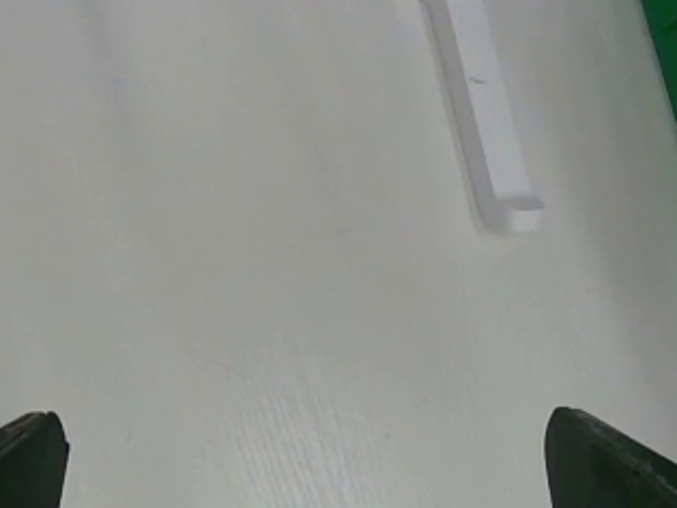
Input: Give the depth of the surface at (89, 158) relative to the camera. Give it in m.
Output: Approximately 0.435 m.
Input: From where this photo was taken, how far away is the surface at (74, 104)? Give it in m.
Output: The camera is 0.439 m from the surface at (74, 104).
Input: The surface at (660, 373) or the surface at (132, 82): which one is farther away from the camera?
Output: I'd go with the surface at (660, 373).
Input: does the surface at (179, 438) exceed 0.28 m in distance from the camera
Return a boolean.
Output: True
